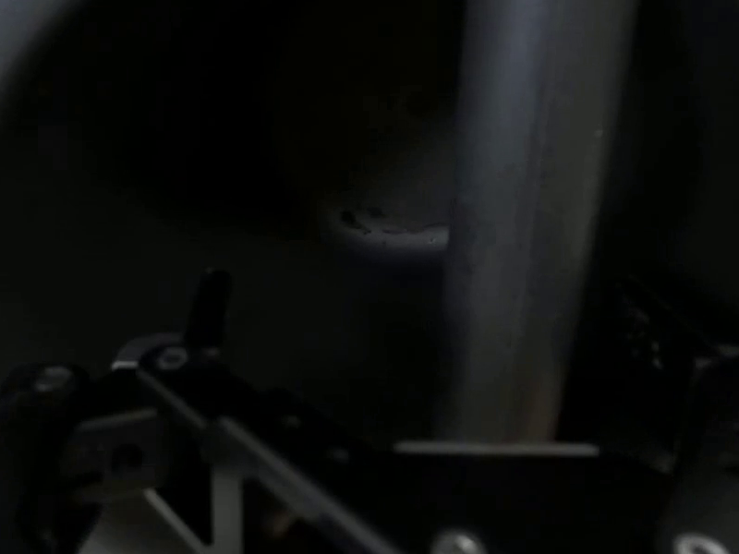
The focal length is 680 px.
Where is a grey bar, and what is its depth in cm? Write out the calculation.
Location: (534, 167)
Edges: (457, 160), (606, 172)
Size in pixels = √((606 - 457)² + (172 - 160)²) = 149 px
True size ≈ 2.5 cm
Distance from the camera = focal length × true size / size in pixels = 680 × 2.5 / 149 = 11.4 cm
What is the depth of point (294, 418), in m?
0.092
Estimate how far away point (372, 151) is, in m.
0.259
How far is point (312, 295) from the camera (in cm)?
24.2
